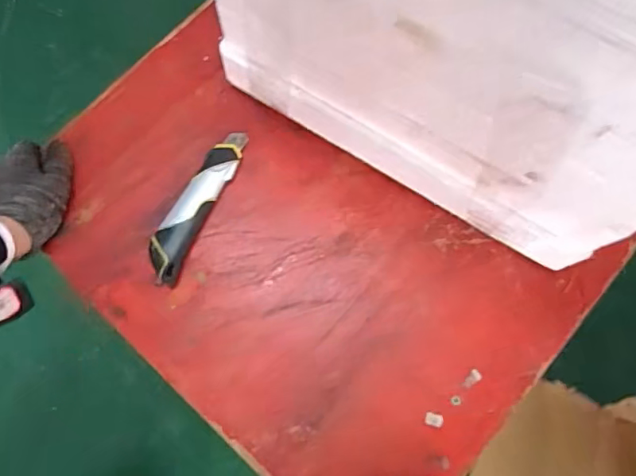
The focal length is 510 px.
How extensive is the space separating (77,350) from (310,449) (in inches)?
33.23

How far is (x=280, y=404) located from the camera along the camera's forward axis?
462 millimetres

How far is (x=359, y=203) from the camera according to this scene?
1.668 ft

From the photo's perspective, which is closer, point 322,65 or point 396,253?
point 322,65

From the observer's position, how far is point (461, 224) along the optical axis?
50.6cm

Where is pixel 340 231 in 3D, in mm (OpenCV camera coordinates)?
(22, -7, 502)

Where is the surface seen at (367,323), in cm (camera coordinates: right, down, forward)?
(4.6, 7.9, 47.9)

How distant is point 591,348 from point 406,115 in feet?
3.498

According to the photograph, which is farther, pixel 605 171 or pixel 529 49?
pixel 605 171

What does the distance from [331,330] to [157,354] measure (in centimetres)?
16.2

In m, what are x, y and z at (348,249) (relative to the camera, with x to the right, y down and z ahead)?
(0.029, 0.010, 0.498)

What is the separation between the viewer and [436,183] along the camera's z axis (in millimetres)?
476

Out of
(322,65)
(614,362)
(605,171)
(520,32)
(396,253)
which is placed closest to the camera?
(520,32)

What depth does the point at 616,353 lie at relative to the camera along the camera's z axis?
1.204 meters

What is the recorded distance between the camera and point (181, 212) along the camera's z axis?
19.49 inches

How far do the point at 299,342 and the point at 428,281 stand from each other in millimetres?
134

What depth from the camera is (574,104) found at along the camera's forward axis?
299 millimetres

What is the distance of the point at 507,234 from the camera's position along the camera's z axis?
0.463m

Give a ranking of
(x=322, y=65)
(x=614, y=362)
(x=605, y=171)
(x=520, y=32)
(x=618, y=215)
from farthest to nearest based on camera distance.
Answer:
(x=614, y=362)
(x=322, y=65)
(x=618, y=215)
(x=605, y=171)
(x=520, y=32)

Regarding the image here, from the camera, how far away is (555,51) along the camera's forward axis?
10.84 inches

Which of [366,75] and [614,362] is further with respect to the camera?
[614,362]

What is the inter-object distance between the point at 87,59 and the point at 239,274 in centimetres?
159.4

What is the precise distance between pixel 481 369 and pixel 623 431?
0.677 metres
